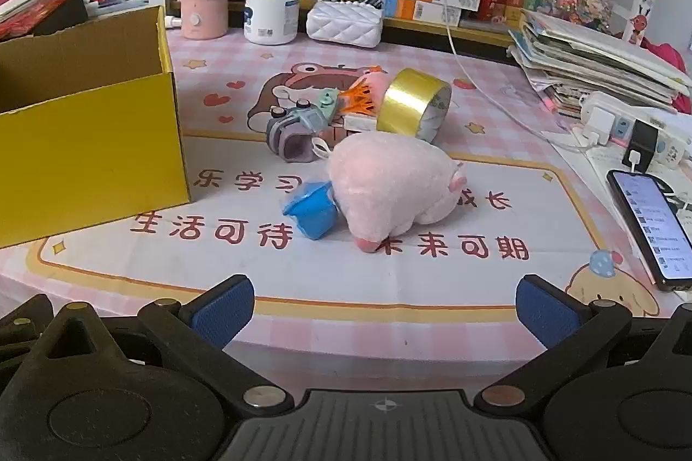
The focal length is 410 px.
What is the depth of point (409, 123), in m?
0.373
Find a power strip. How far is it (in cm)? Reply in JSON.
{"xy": [672, 150], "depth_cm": 46.7}
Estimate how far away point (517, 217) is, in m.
0.366
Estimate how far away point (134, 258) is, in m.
0.257
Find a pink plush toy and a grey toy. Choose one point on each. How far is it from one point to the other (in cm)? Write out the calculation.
Pink plush toy: at (391, 190), depth ~ 28.2 cm
Grey toy: at (291, 135), depth ~ 35.7 cm
Gap across the image ~ 10.0 cm
Depth gap = 35.7 - 28.2 = 7.5 cm
Distance = sqrt(gap across the image**2 + depth gap**2) = sqrt(10.0**2 + 7.5**2) = 12.5 cm
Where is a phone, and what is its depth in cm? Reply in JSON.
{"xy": [656, 228], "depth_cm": 34.6}
